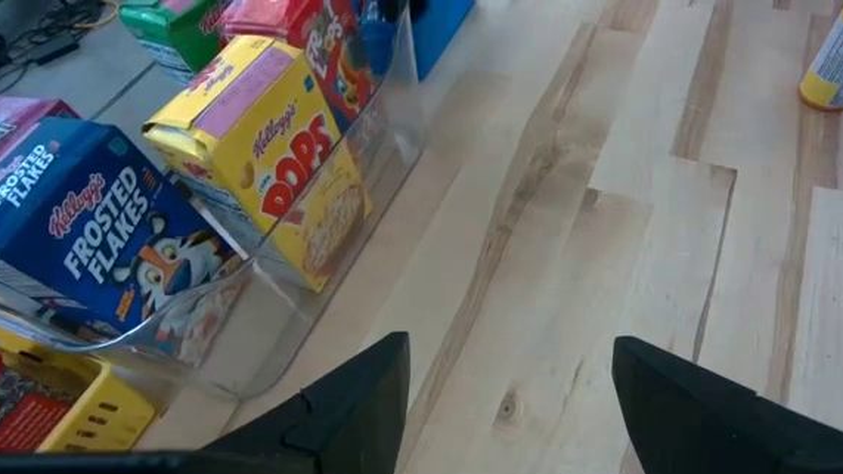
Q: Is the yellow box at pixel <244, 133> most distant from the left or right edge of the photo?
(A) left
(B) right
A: (B) right
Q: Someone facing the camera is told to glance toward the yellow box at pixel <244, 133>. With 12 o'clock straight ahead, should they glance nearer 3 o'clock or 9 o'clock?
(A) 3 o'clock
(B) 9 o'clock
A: (A) 3 o'clock
